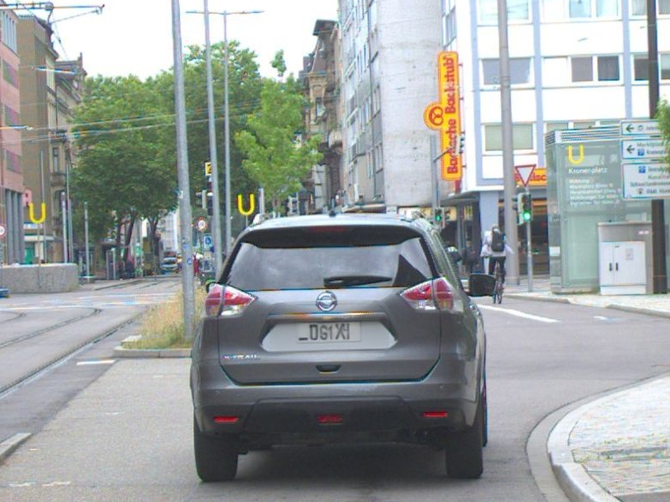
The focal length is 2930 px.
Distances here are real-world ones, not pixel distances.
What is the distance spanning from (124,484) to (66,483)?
1.30 ft

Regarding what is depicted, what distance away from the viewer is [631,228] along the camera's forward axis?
77.2m

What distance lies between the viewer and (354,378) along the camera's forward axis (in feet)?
56.8

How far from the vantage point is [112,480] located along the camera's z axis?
18917mm

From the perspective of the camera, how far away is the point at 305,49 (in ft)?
230

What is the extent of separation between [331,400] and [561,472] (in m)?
2.69

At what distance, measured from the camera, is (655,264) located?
244ft

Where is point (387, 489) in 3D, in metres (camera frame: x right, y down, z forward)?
(0.32, 1.45, 17.86)

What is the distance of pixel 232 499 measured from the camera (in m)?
17.5

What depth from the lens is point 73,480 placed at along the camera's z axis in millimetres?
18925

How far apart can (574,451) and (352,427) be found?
12.7ft

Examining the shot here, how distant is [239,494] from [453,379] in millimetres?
1564

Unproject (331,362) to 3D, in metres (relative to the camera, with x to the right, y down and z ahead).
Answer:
(-0.02, 0.65, 17.30)

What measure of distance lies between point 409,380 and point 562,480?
1851 mm

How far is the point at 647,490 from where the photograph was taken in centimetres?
1655

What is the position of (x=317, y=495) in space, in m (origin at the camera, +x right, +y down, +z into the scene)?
(-0.11, 1.47, 17.74)

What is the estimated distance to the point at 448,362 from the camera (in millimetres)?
17321
